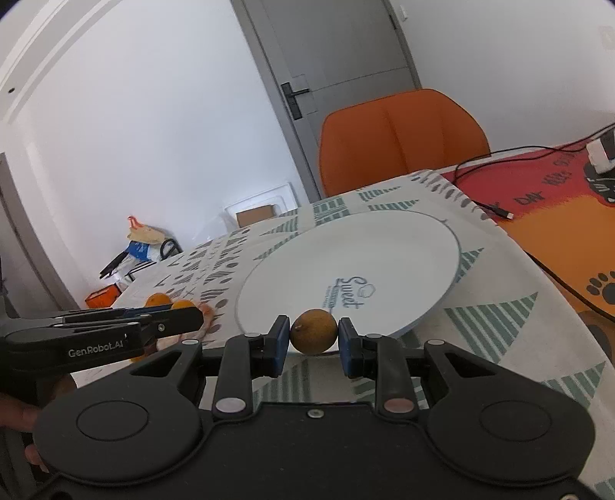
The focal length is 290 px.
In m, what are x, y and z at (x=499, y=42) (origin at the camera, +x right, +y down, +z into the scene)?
(0.591, -0.683, 0.583)

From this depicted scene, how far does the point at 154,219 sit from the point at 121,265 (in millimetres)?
427

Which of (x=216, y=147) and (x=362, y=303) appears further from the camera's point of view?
(x=216, y=147)

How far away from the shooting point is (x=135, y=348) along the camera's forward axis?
4.96 inches

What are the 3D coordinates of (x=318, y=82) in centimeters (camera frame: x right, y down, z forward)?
(1.6, -98.9, 143.7)

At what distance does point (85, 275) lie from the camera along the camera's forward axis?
2037mm

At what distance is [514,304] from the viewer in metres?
0.18

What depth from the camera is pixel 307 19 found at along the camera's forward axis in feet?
4.08

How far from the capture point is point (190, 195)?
5.758 feet

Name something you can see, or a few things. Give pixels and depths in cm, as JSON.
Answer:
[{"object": "brownish-yellow fruit", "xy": [313, 332], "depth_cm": 12.7}]

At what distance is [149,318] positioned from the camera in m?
0.15

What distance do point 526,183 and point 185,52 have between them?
187.8cm

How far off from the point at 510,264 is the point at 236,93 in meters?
1.71

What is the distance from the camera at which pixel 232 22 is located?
123.8 centimetres

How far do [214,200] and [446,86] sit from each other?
5.033ft

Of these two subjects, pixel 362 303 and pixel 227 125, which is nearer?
pixel 362 303

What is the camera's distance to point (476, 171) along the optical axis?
44.1cm
